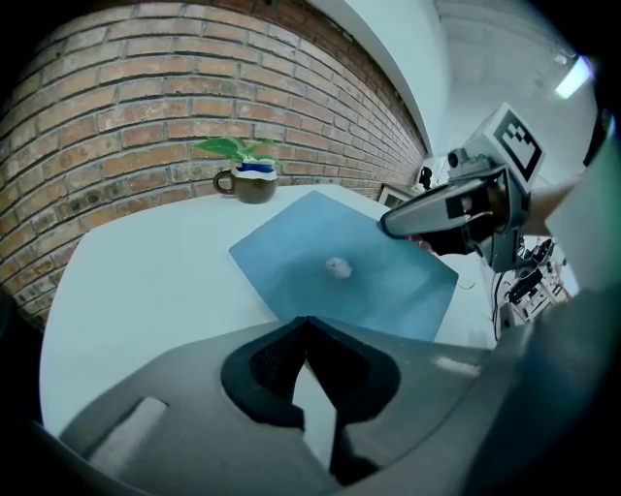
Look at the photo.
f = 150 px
Please tell me the depth of the point at (370, 208) as seen from the camera. (in m)
The camera is 0.420 m from the point at (370, 208).
Which would the camera see as farther away: the point at (316, 163) or the point at (208, 206)?
The point at (316, 163) is further.
Please tell me the depth of the point at (264, 157) as seen from the camera. (in m)
Maybe 0.253 m.
Compute the norm of the vector from the point at (316, 163) to the point at (264, 157). (in m)
Looks like 0.430 m.
